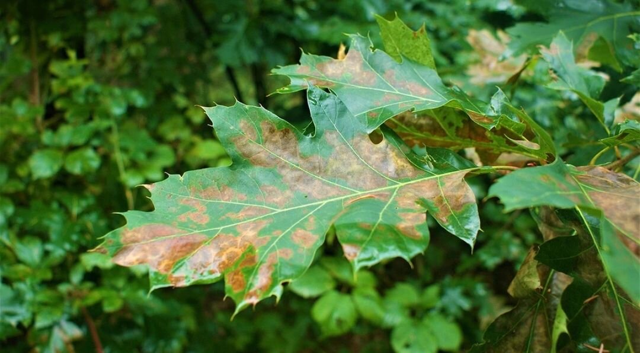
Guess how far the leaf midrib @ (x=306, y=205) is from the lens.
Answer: Looking through the camera, the leaf midrib @ (x=306, y=205) is about 27.9 cm away.
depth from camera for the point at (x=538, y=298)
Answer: The point at (x=538, y=298) appears at a camera distance of 29.9 cm.
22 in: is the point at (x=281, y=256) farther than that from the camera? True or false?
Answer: False.
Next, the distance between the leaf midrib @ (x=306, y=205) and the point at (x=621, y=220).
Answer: The direct distance between the leaf midrib @ (x=306, y=205) and the point at (x=621, y=220) works out to 11.3 cm.
